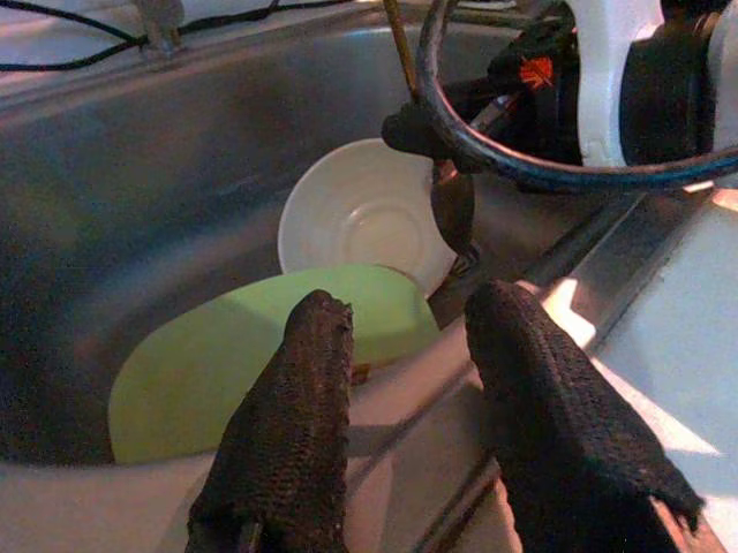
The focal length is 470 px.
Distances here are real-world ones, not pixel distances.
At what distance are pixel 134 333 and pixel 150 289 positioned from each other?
4.6 centimetres

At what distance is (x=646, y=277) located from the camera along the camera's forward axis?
0.14 meters

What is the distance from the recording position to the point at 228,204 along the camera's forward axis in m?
0.47

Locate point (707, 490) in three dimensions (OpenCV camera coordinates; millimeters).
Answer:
(67, 42, 94)

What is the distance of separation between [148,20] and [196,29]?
10.0cm

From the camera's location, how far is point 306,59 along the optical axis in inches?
18.43

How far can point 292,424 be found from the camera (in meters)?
0.07

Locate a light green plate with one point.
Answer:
(232, 358)

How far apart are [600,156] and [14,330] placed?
363 millimetres

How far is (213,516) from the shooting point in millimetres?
57

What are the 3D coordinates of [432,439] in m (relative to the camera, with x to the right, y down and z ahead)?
(0.012, 0.034, 0.098)

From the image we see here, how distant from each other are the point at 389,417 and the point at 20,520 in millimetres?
77

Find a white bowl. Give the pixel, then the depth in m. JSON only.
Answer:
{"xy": [356, 212], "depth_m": 0.442}

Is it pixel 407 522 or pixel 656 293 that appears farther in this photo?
pixel 656 293

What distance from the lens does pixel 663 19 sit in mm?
143

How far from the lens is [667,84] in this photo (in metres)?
0.13

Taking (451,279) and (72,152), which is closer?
(72,152)

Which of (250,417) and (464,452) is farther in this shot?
(464,452)

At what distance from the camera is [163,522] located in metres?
0.09
